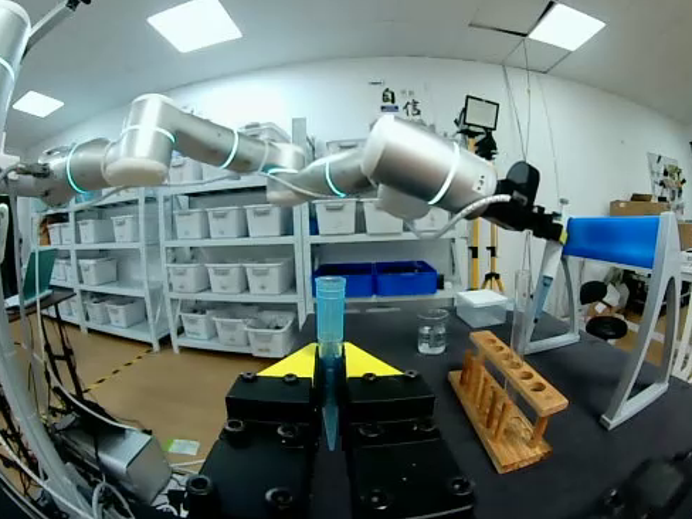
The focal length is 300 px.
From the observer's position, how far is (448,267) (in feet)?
8.279

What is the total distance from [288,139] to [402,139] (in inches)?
83.38

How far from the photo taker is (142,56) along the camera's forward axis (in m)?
1.756

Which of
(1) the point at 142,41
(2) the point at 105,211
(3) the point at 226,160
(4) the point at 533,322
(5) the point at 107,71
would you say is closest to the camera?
(4) the point at 533,322

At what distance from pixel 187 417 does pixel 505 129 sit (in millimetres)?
3357

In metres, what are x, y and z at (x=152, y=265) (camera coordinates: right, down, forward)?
(-1.927, 0.096, 2.546)

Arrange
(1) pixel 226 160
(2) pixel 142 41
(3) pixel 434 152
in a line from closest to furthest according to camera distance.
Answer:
(3) pixel 434 152 < (1) pixel 226 160 < (2) pixel 142 41

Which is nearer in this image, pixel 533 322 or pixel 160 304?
pixel 533 322

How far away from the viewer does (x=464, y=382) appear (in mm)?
414

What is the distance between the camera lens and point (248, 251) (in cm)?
255.5

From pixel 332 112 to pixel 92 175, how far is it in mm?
2335

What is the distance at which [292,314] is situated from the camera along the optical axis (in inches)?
90.04

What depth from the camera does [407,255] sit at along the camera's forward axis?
2548mm

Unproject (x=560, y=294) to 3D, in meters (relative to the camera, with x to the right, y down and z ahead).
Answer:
(2.090, 0.378, 2.352)

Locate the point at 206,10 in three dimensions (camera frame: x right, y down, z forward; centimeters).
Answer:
(-97.3, -174.1, 138.4)

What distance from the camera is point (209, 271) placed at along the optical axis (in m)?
2.100

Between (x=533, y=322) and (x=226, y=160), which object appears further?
(x=226, y=160)

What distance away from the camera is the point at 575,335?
495 millimetres

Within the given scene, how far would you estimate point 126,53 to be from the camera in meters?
1.624

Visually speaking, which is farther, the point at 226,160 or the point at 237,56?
the point at 237,56

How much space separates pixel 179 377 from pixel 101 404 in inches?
25.39

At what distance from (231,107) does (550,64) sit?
335.3 centimetres

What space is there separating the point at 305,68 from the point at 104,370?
318.1 cm
